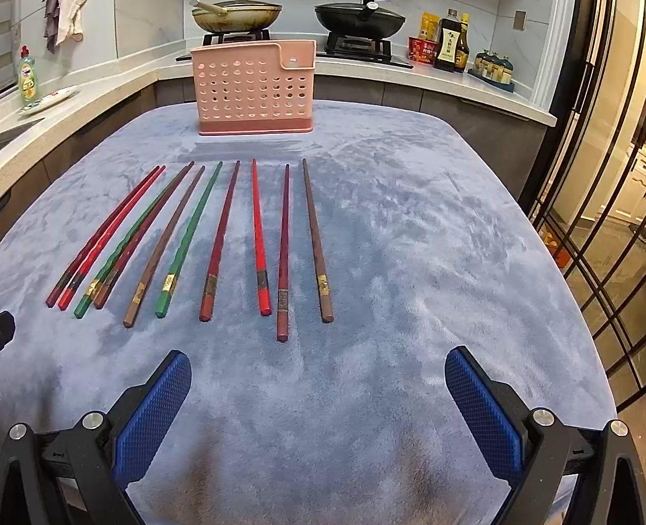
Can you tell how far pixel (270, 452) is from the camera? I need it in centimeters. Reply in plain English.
From the look of it, pixel (270, 452) is 14.6 centimetres from the camera.
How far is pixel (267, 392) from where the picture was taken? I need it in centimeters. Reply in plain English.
Pixel (267, 392) has a depth from the camera of 17.3 centimetres.
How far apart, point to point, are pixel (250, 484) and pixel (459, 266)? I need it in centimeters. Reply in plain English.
From pixel (250, 484) to pixel (459, 266) it is 23.4 centimetres.
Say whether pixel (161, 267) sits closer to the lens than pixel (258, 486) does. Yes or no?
no
